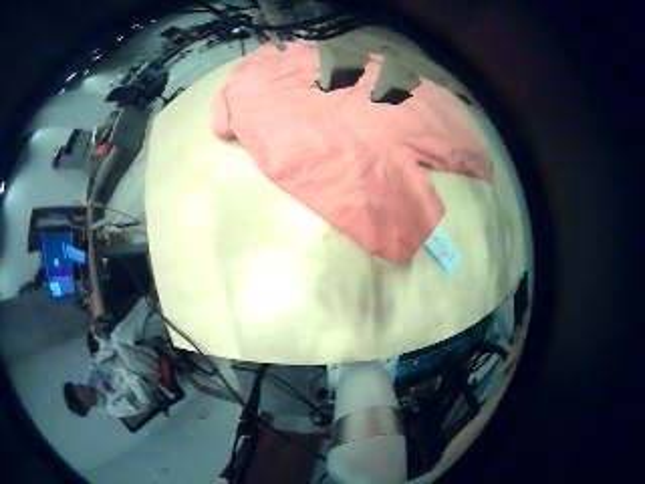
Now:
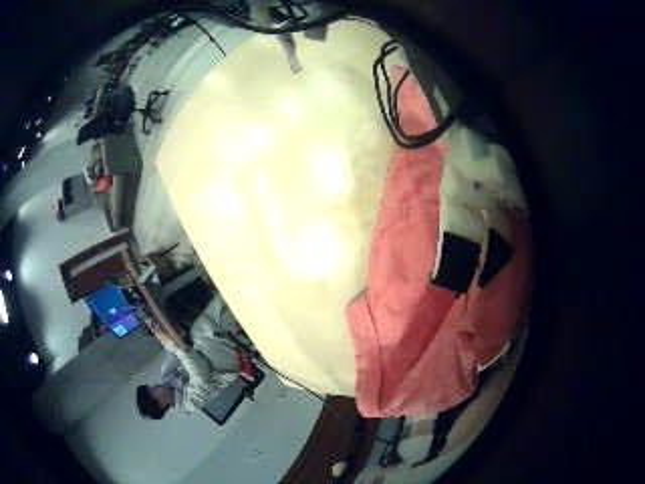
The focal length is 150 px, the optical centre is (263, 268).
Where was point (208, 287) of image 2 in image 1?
[151, 279]
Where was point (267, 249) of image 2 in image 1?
[189, 152]
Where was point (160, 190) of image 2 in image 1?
[145, 175]
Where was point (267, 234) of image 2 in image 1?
[192, 143]
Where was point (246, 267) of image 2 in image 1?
[172, 170]
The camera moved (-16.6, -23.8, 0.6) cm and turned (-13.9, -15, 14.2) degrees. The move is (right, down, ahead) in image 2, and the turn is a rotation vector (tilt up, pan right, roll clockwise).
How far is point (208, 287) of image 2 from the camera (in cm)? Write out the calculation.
Match in image 1: (151, 279)
Lens distortion: too large to triangulate
Estimated depth ≈ 176.6 cm
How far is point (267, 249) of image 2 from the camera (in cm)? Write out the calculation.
Match in image 1: (189, 152)
Lens distortion: too large to triangulate
Estimated depth ≈ 22.3 cm
